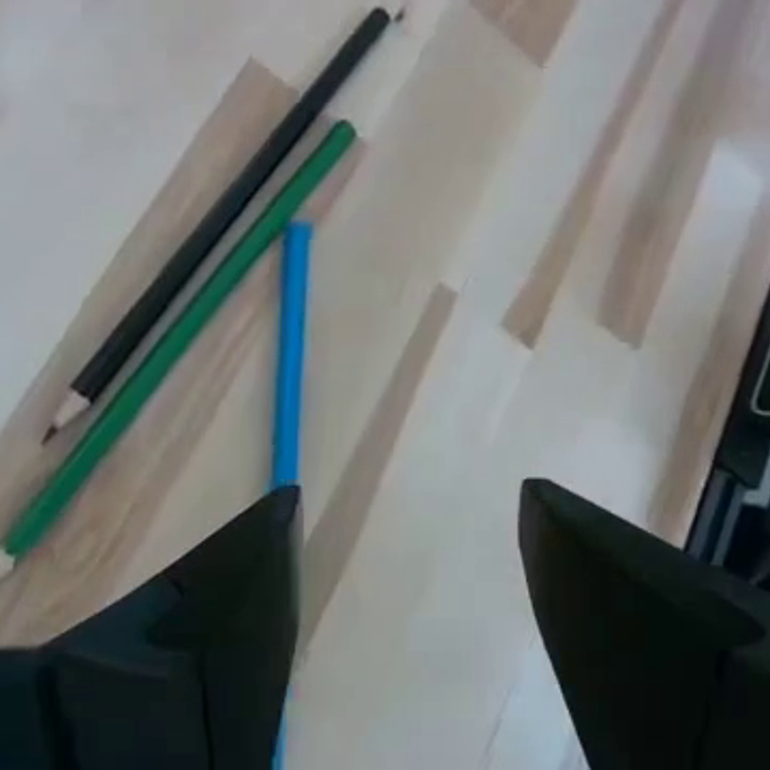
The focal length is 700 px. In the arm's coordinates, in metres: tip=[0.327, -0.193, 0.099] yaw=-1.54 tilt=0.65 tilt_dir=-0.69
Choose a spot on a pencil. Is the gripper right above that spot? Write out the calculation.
Pencil: pixel (45, 510)
Spot straight below the gripper: (224, 498)
Error right in the picture: about -0.047 m
Error up in the picture: about -0.003 m
Picture right, in the arm's axes = (cos(yaw), sin(yaw)) = (cos(-1.54), sin(-1.54)) = (0.031, -1.000)
Picture up, in the arm's axes = (-sin(yaw), cos(yaw)) = (1.000, 0.031)
Move = error right * picture right + error up * picture up = -0.047 * (0.031, -1.000) + (-0.003) * (1.000, 0.031) = (-0.004, 0.047) m
New position = tip + move = (0.327, -0.193) + (-0.004, 0.047) = (0.323, -0.146) m
Length of the move = sqrt((-0.004)^2 + 0.047^2) = 0.047 m
Lined up (within 0.02 m)? 0.047 >= 0.02, so no
